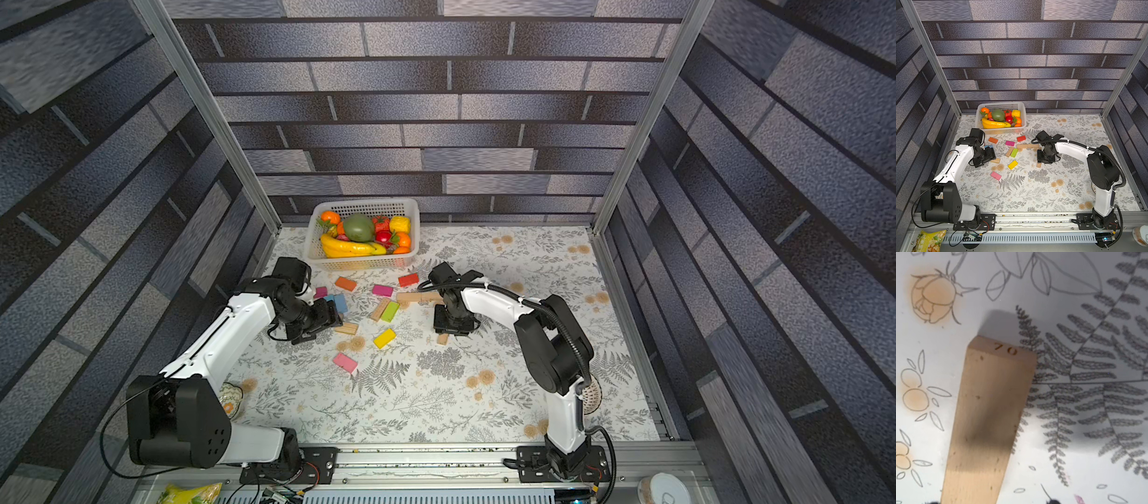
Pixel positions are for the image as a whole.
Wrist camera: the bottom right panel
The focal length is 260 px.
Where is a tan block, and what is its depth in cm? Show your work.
Location: (989, 427)
Opposite edges: (954, 421), (1015, 438)
Apparent size = √((1015 - 954)² + (438 - 421)²) = 63 px
Actual size ≈ 2.5 cm
Distance from the camera = focal length × actual size / apparent size = 260 × 2.5 / 63 = 10.3 cm
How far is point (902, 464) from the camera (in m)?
0.14
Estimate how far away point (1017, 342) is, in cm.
10.1
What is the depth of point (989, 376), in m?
0.10
